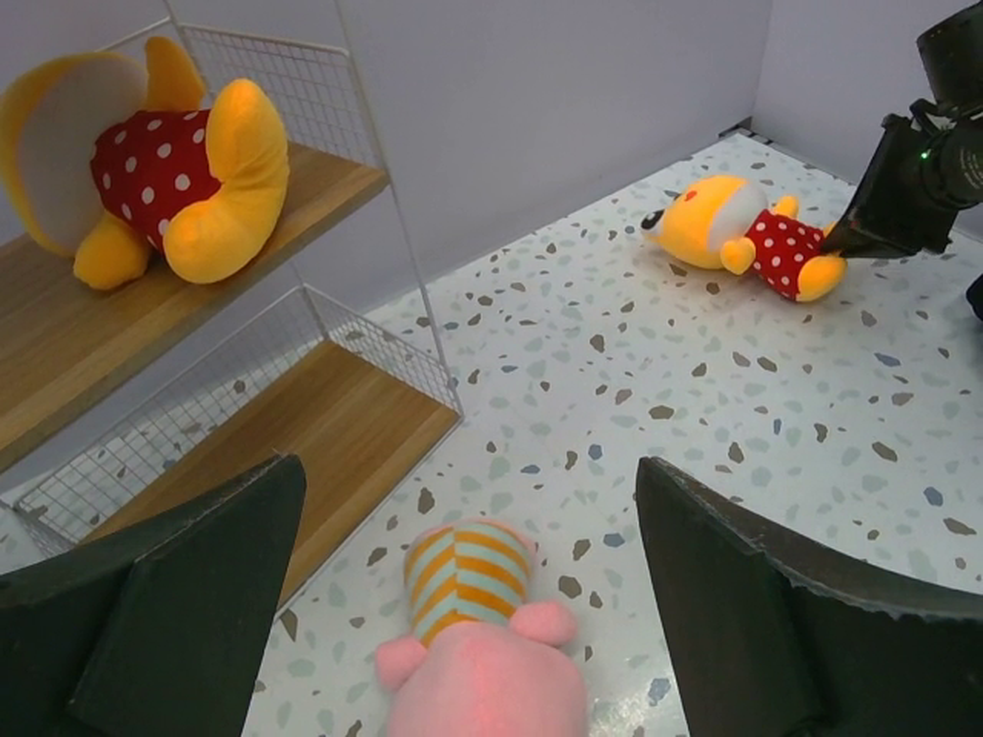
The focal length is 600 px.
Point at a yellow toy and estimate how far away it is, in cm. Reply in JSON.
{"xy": [718, 226], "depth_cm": 57.2}
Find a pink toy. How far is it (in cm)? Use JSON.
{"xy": [479, 668], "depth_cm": 32.6}
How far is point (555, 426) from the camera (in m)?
0.532
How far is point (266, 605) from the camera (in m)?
0.124
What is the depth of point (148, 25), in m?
0.417
